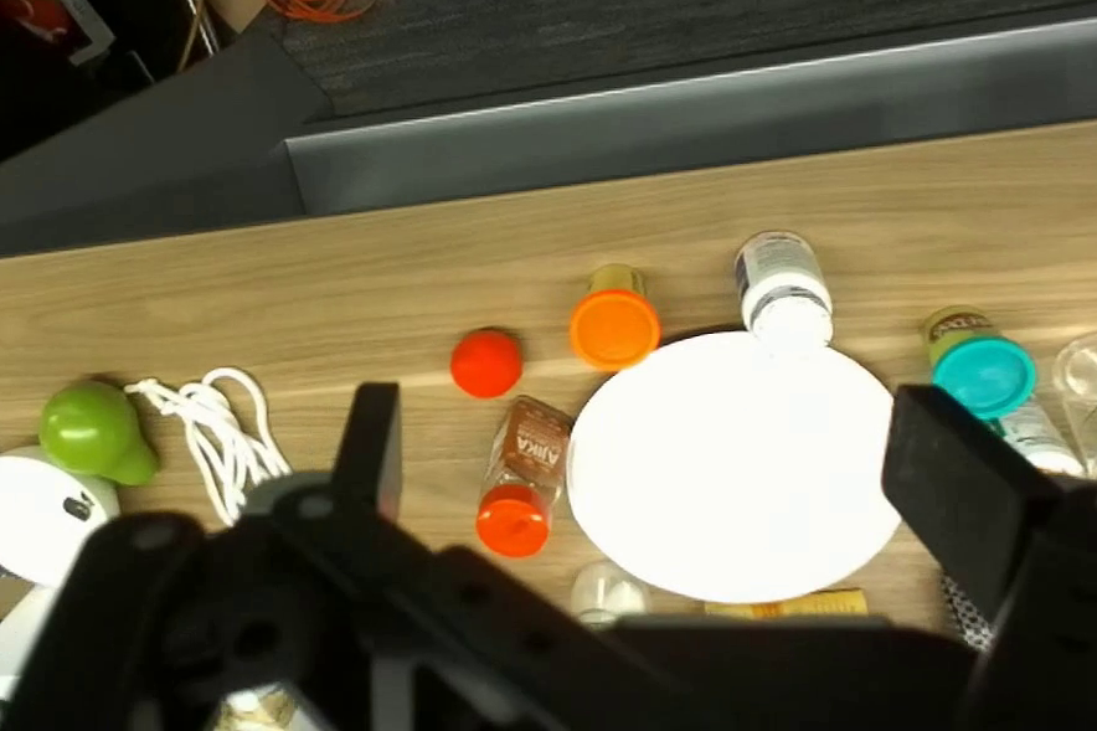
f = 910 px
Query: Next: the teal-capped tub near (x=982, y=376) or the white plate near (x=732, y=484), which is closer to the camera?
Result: The teal-capped tub.
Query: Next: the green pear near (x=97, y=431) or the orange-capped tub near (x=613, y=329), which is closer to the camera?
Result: The orange-capped tub.
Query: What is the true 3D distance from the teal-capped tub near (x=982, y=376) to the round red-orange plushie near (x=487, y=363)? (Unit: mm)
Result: About 279 millimeters.
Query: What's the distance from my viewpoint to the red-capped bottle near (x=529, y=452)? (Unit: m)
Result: About 0.563 meters.
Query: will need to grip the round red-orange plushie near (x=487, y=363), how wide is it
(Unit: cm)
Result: About 4.6 centimeters.
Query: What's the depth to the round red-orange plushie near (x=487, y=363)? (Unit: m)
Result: About 0.565 meters.
